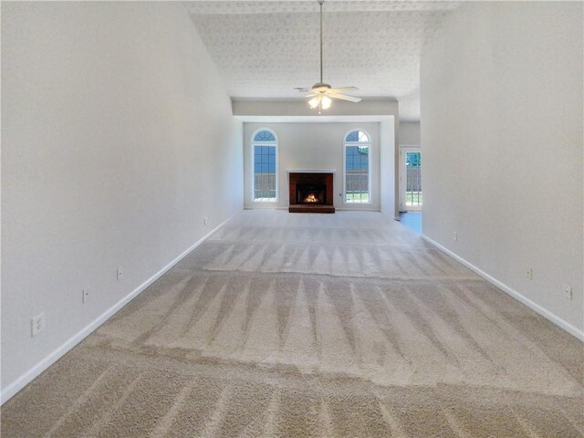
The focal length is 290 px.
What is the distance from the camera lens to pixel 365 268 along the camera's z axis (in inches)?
134

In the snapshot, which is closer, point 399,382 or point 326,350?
point 399,382

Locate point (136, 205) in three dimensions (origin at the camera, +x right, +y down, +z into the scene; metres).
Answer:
(-1.44, -0.12, 2.67)

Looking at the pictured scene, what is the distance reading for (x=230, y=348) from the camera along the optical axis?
1.86 m

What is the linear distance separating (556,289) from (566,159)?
945 millimetres

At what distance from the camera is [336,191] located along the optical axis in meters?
9.27

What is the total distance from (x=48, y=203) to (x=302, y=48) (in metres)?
4.43

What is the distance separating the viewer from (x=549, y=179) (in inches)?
84.4

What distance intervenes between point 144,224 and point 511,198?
3.43 meters

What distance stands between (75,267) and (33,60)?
3.99 ft

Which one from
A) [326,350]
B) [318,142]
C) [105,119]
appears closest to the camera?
[326,350]

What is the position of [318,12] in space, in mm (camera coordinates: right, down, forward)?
(353, -2714, 3793)

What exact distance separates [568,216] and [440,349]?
50.7 inches

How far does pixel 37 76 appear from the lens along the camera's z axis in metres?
1.56

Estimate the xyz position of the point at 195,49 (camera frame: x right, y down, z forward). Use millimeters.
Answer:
(-1438, -2529, 4316)

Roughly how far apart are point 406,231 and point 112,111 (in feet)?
17.0

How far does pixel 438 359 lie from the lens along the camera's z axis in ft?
5.65

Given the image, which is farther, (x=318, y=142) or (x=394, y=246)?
(x=318, y=142)

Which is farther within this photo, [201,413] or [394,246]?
[394,246]

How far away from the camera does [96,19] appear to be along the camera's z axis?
205cm

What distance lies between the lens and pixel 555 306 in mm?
2139

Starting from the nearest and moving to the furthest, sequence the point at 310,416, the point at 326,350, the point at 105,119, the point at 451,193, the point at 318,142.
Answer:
the point at 310,416
the point at 326,350
the point at 105,119
the point at 451,193
the point at 318,142

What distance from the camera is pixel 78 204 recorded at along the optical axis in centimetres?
190
